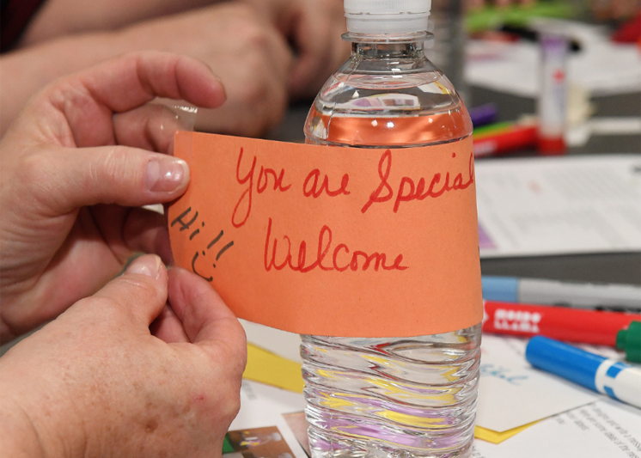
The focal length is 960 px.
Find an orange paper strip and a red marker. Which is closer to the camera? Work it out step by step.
Orange paper strip: at (333, 235), depth ≈ 34.2 cm
Red marker: at (505, 140), depth ≈ 70.2 cm
Compare the depths: 34.2 < 70.2
Closer: orange paper strip
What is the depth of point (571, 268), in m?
0.50
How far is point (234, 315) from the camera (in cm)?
37.0
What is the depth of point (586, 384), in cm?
40.2
